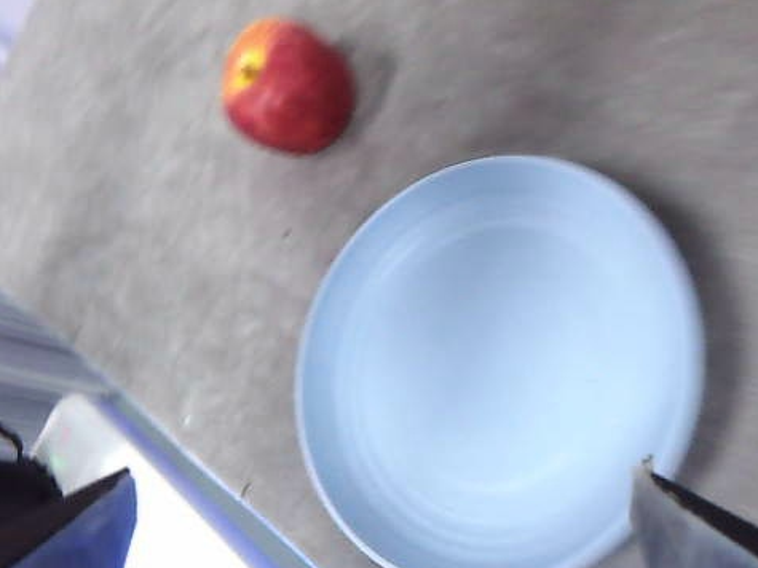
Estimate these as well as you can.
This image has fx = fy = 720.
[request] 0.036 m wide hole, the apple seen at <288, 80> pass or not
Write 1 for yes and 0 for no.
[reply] 0
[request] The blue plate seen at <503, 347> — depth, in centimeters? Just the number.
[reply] 33.8
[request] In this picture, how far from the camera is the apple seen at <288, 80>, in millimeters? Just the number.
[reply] 393
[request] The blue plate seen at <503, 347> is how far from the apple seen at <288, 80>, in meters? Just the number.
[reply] 0.190
